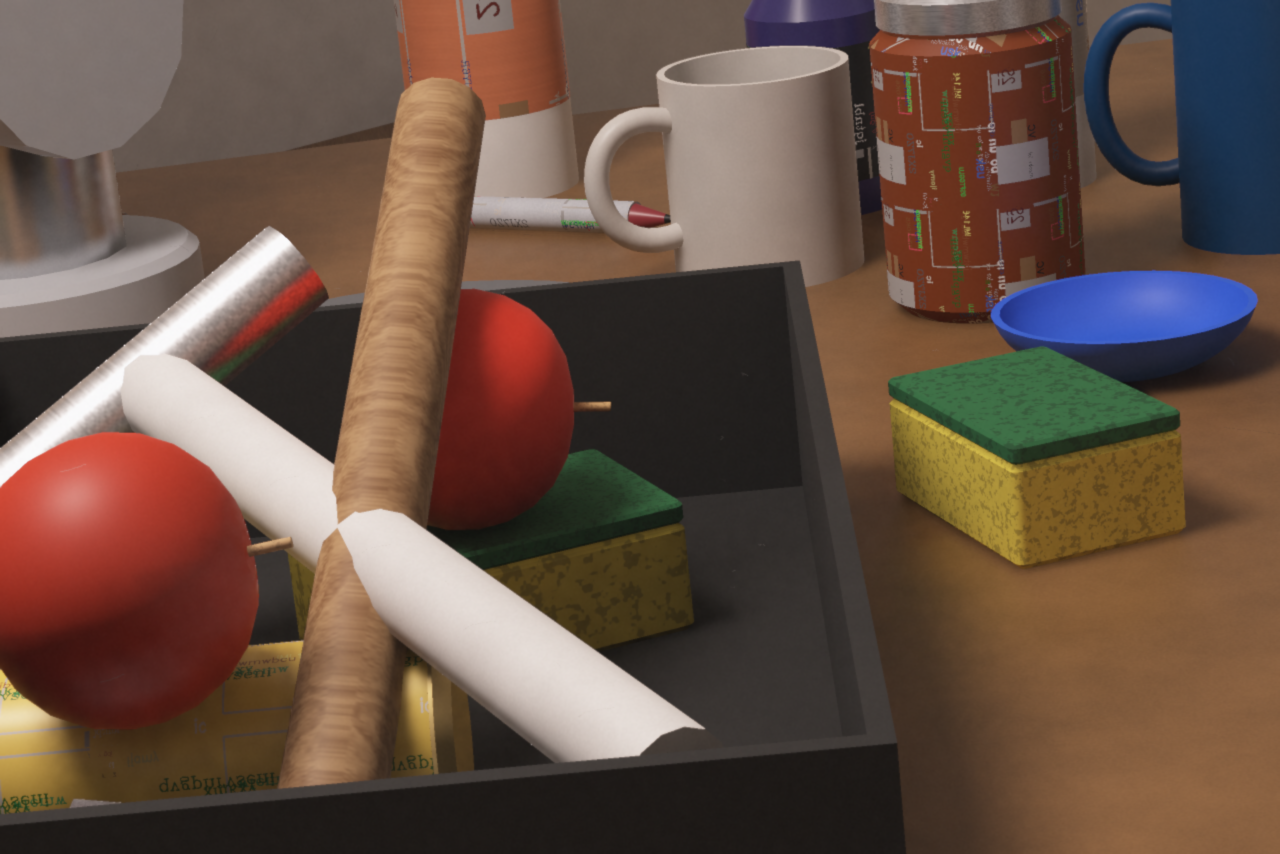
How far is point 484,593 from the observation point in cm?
69.2

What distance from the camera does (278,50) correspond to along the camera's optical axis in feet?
15.49

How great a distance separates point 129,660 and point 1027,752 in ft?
0.76

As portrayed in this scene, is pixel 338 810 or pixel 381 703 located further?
pixel 381 703

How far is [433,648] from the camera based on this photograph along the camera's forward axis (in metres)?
0.69

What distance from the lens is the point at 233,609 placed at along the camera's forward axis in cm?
68.6

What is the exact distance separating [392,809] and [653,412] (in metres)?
0.38

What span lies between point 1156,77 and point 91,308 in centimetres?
59.3

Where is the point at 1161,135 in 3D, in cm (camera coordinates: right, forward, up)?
(23.9, 141.0, 13.4)

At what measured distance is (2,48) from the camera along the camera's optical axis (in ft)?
3.81

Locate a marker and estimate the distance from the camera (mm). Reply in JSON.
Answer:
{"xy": [554, 214], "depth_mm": 1340}

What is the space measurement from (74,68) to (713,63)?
25.9cm

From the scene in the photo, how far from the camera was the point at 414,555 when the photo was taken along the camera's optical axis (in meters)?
0.71

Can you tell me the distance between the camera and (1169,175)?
1.23 meters

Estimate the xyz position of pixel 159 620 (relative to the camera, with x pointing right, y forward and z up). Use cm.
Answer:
(-10.5, 67.2, -4.2)

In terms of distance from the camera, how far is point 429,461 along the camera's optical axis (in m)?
0.76

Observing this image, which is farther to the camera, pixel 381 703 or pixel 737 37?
pixel 737 37

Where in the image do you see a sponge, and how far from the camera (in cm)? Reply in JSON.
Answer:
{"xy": [1038, 455], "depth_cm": 88.2}

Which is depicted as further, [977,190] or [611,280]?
[977,190]
